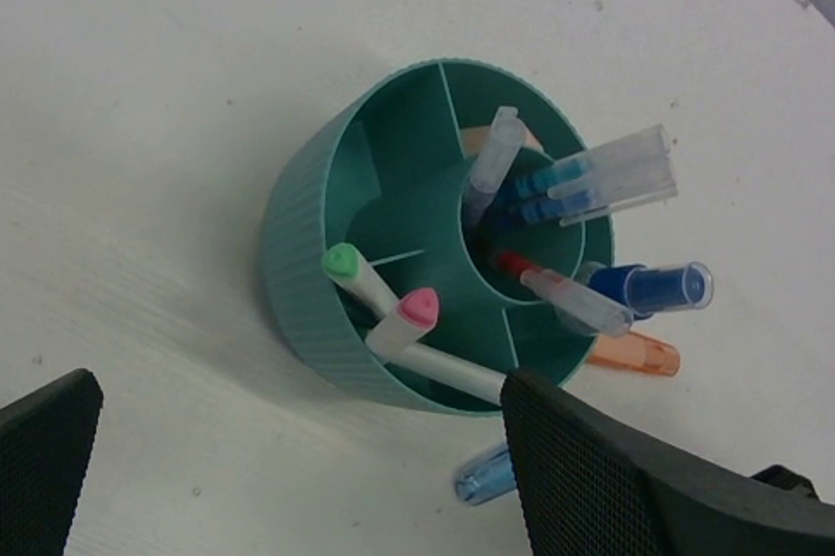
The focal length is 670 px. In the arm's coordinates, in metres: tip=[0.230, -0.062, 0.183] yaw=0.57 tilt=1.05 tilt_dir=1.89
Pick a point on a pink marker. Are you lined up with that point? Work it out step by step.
Pink marker: pixel (412, 321)
Spot straight below the gripper: (151, 417)
Gap right in the picture ≈ 0.054 m
Gap up in the picture ≈ 0.030 m
Picture right, in the arm's axes = (cos(yaw), sin(yaw)) = (cos(0.57), sin(0.57)) = (0.842, 0.540)
Picture up, in the arm's axes = (-sin(yaw), cos(yaw)) = (-0.540, 0.842)
Move = gap right · picture right + gap up · picture up = 0.054 · (0.842, 0.540) + 0.030 · (-0.540, 0.842) = (0.029, 0.054) m
Goal = tip + move = (0.230, -0.062) + (0.029, 0.054) = (0.259, -0.008) m
Length of the move = √(0.029² + 0.054²) = 0.061 m
Lined up (within 0.02 m)? 0.061 ≥ 0.02, so no
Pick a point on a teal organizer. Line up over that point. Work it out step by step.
Teal organizer: pixel (377, 179)
Spot straight below the gripper: (151, 417)
Gap right in the picture ≈ 0.099 m
Gap up in the picture ≈ 0.117 m
Picture right, in the arm's axes = (cos(yaw), sin(yaw)) = (cos(0.57), sin(0.57)) = (0.842, 0.540)
Picture up, in the arm's axes = (-sin(yaw), cos(yaw)) = (-0.540, 0.842)
Move = gap right · picture right + gap up · picture up = 0.099 · (0.842, 0.540) + 0.117 · (-0.540, 0.842) = (0.020, 0.152) m
Goal = tip + move = (0.230, -0.062) + (0.020, 0.152) = (0.250, 0.090) m
Length of the move = √(0.020² + 0.152²) = 0.153 m
Lined up to begin with (within 0.02 m)? 0.153 ≥ 0.02, so no
